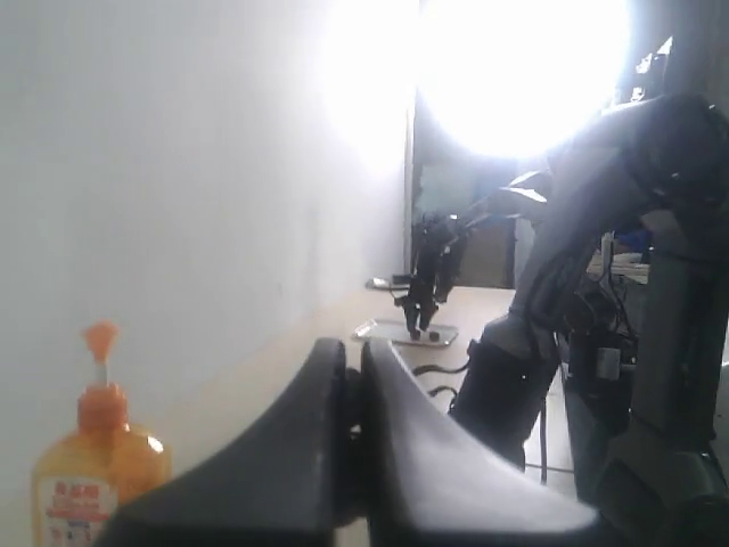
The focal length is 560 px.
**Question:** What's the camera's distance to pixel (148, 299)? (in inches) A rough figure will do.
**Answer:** about 36 inches

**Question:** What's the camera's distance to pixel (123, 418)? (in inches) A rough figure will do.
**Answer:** about 17 inches

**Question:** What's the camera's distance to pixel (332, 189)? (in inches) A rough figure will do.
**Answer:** about 64 inches

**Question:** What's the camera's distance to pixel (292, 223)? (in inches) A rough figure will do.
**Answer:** about 55 inches

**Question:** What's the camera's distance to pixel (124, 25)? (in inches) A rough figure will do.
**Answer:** about 32 inches

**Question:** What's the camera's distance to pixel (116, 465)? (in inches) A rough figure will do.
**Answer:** about 16 inches

